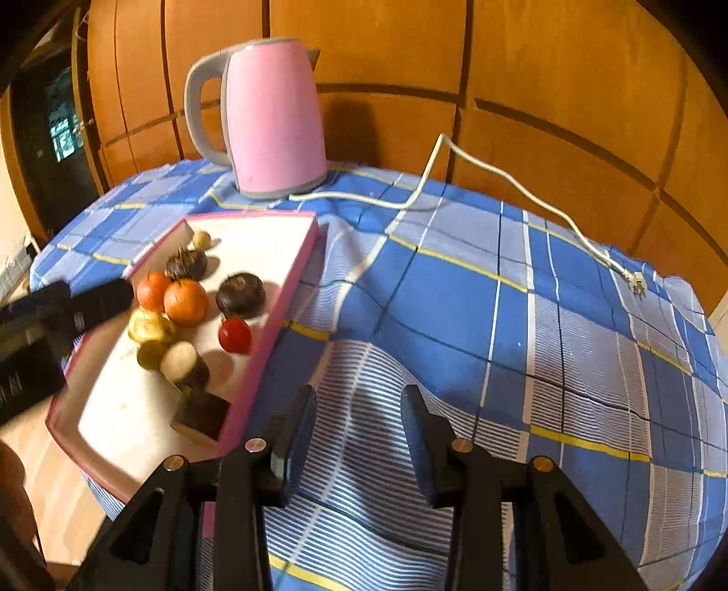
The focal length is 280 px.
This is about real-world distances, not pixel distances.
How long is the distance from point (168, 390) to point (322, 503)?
13.9cm

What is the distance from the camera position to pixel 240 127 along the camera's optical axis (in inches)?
11.14

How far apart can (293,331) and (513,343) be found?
18.6 centimetres

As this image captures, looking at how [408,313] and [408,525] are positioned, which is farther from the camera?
[408,313]

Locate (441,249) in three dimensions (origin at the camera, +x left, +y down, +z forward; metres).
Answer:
(-0.092, -0.074, 0.293)

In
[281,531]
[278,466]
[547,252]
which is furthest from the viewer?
[547,252]

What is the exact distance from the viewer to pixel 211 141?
0.552m

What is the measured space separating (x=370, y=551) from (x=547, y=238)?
1.375 feet

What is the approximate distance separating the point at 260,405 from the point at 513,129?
49.2 cm

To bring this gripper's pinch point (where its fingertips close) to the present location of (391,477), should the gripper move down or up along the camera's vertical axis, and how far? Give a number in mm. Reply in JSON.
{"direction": "down", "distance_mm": 56}

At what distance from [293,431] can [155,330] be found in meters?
0.171

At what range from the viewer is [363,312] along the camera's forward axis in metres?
0.201

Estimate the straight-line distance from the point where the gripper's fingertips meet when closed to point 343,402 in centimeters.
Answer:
4.5

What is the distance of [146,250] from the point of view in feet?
1.007

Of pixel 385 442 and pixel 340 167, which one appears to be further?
pixel 340 167

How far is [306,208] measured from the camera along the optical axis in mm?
340

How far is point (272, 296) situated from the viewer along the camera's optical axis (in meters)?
0.236

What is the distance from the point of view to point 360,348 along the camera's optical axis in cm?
17.8

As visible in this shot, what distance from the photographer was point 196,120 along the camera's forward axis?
0.267 metres

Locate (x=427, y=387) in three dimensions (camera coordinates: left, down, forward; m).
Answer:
(-0.048, 0.049, 0.188)

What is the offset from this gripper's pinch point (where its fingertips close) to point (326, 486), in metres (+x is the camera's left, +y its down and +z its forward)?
(0.020, 0.061, 0.011)

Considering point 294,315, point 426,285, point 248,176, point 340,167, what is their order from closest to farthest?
point 294,315, point 426,285, point 248,176, point 340,167

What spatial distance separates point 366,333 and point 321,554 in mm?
144

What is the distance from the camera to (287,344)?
0.205m

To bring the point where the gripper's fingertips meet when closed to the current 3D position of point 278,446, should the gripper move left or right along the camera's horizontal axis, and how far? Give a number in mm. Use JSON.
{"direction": "left", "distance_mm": 25}

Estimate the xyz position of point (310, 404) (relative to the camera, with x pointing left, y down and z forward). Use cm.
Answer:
(1.9, 3.4, 10.5)
